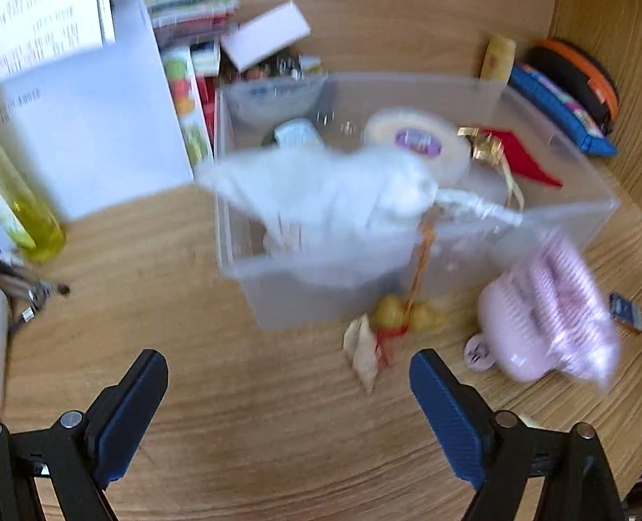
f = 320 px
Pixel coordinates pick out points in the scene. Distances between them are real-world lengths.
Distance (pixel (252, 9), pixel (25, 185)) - 268 mm
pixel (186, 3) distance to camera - 166 mm
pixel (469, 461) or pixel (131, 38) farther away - pixel (131, 38)
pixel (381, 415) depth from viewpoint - 151 mm
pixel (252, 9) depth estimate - 243 mm
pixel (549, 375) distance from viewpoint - 161 mm
